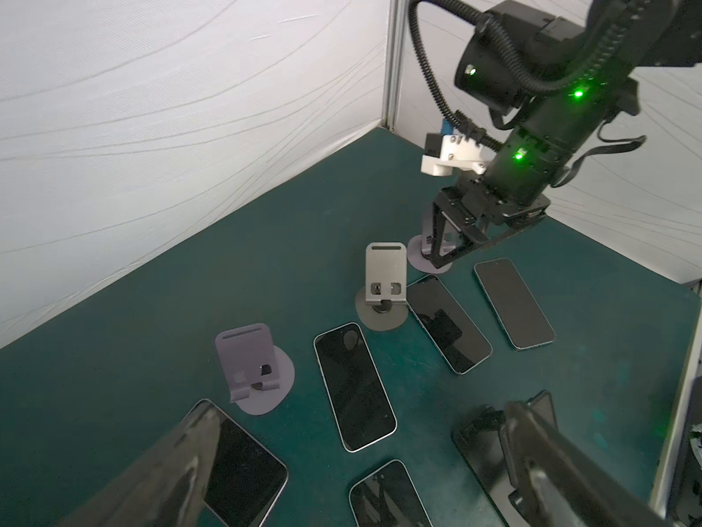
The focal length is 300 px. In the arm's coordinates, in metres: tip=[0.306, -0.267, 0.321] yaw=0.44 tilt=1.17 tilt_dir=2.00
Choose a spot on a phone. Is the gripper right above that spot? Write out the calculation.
Phone: at (362, 409)
Going straight down, the gripper lands at: (357, 490)
Error right in the image ≈ 0.005 m
Error up in the image ≈ 0.079 m
Image right, in the arm's axes = (cos(yaw), sin(yaw)) = (cos(0.44), sin(0.44)) = (0.905, 0.426)
Image up, in the arm's axes = (-sin(yaw), cos(yaw)) = (-0.426, 0.905)
Move = error right × image right + error up × image up = 0.005 × (0.905, 0.426) + 0.079 × (-0.426, 0.905) = (-0.029, 0.074) m
Target = tip + move = (0.306, -0.267) + (-0.029, 0.074) = (0.277, -0.193) m
Length of the move = √((-0.029)² + 0.074²) = 0.079 m
Lined up (within 0.02 m)? 0.079 ≥ 0.02, so no
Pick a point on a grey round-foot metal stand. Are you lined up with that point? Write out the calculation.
Grey round-foot metal stand: at (385, 321)
Going straight down, the gripper lands at: (357, 490)
Error right in the image ≈ 0.042 m
Error up in the image ≈ 0.197 m
Image right, in the arm's axes = (cos(yaw), sin(yaw)) = (cos(0.44), sin(0.44)) = (0.905, 0.426)
Image up, in the arm's axes = (-sin(yaw), cos(yaw)) = (-0.426, 0.905)
Move = error right × image right + error up × image up = 0.042 × (0.905, 0.426) + 0.197 × (-0.426, 0.905) = (-0.046, 0.196) m
Target = tip + move = (0.306, -0.267) + (-0.046, 0.196) = (0.260, -0.071) m
Length of the move = √((-0.046)² + 0.196²) = 0.201 m
Lined up (within 0.02 m)? 0.201 ≥ 0.02, so no
